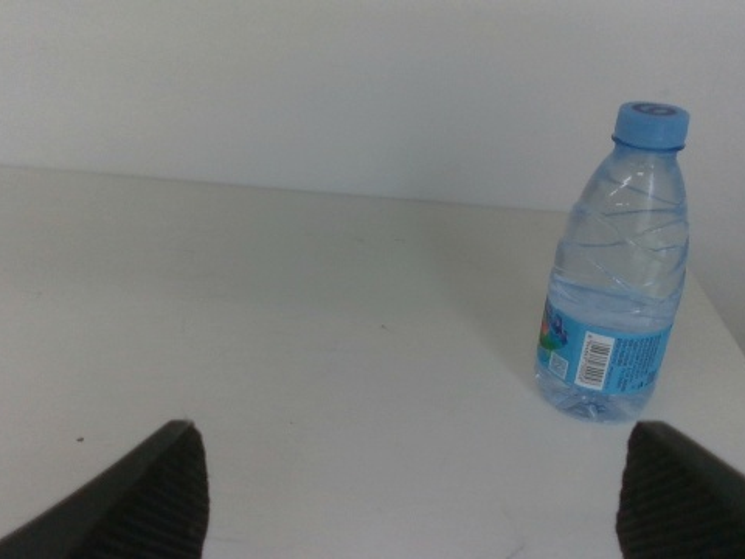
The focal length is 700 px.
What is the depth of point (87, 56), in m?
0.611
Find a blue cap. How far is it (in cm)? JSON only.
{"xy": [652, 123], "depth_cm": 31.7}
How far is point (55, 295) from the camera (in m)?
0.464
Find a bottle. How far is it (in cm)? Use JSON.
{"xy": [618, 272], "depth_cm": 34.8}
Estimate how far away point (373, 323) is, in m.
0.464
